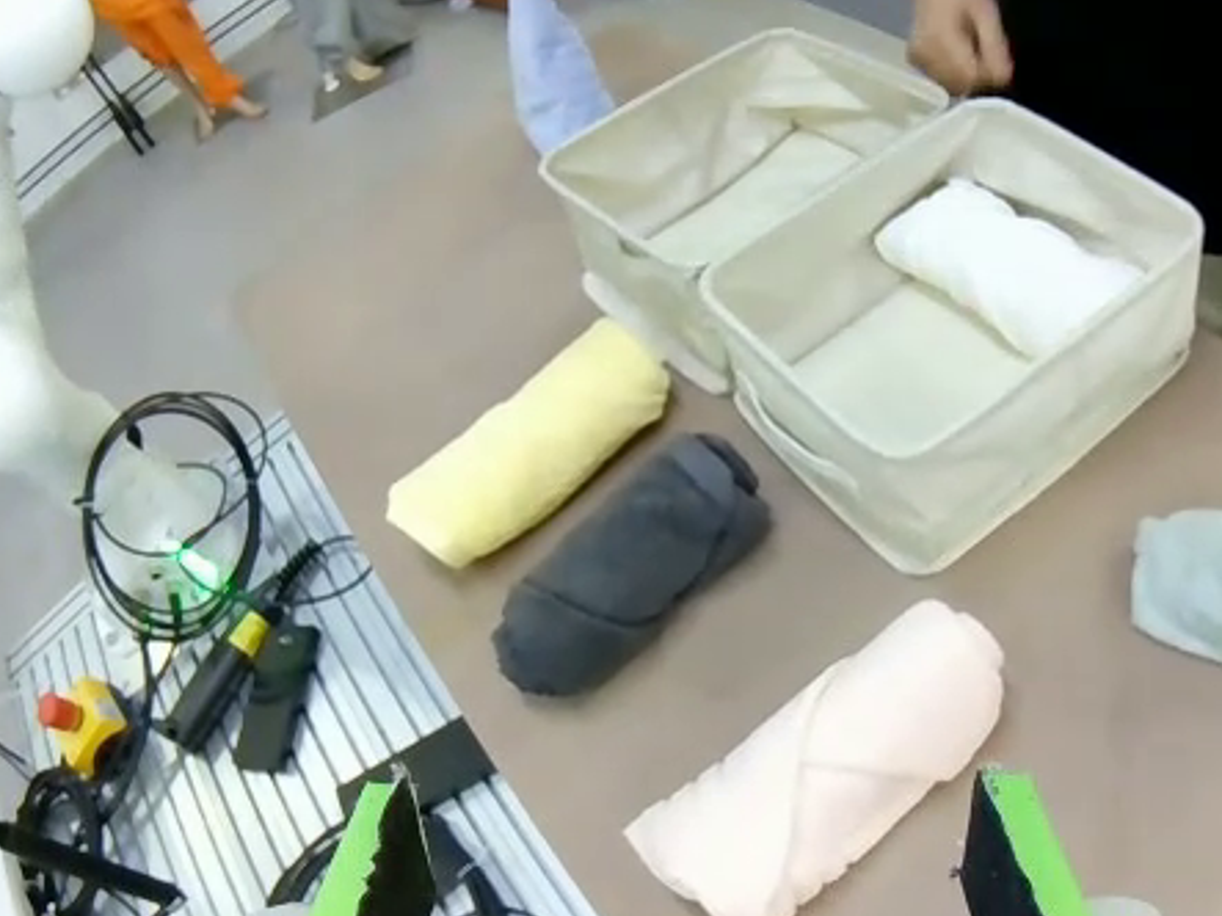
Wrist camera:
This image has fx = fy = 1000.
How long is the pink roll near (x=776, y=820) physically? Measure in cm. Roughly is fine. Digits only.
22
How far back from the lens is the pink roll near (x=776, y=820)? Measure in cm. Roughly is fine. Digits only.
51
